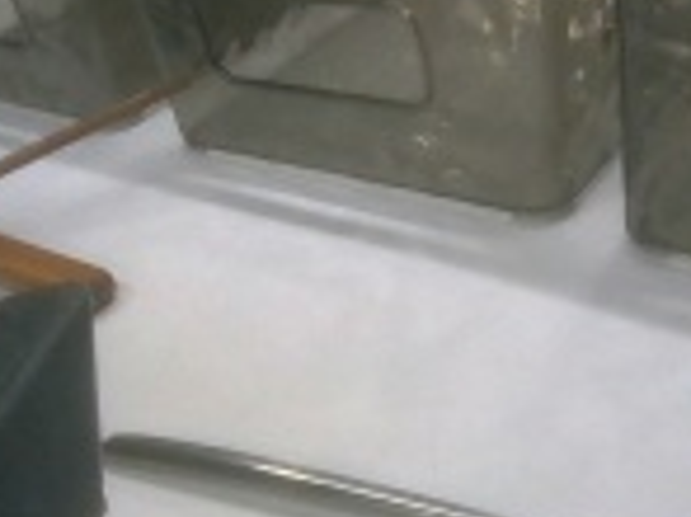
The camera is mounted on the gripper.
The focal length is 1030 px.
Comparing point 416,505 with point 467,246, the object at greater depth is point 467,246.
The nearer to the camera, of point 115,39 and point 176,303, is point 176,303.
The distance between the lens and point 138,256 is 311 mm.
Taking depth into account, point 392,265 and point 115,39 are 157 mm apart.
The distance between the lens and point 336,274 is 284 mm.
